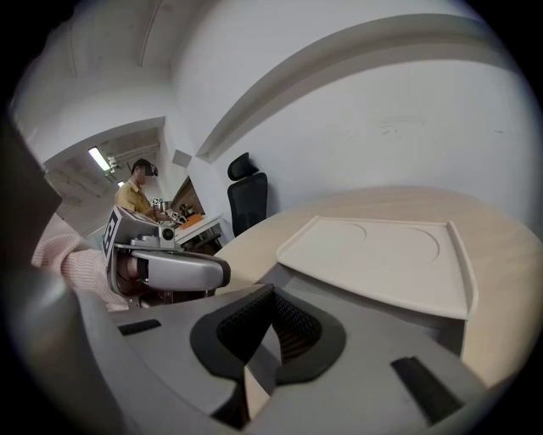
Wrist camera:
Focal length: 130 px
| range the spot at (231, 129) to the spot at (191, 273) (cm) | 121.1 |
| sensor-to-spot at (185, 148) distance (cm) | 115.8 |
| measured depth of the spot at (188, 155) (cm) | 122.3 |
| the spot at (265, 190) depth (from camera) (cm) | 90.6 |
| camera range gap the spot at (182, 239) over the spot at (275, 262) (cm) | 80.9 |
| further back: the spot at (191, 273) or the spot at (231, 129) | spot at (231, 129) |
